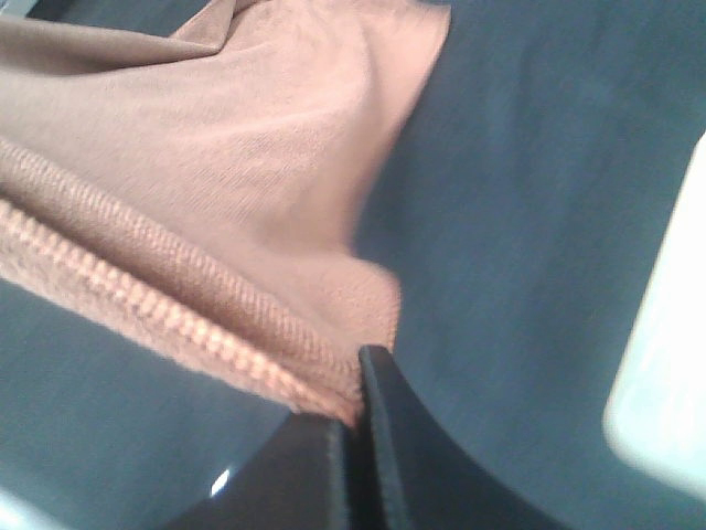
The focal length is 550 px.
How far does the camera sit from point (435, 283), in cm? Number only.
45.3
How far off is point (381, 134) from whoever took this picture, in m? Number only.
0.477
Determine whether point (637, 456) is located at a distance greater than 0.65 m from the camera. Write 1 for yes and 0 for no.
0
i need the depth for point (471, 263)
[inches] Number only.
17.9
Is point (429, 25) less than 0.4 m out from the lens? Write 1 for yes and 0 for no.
0
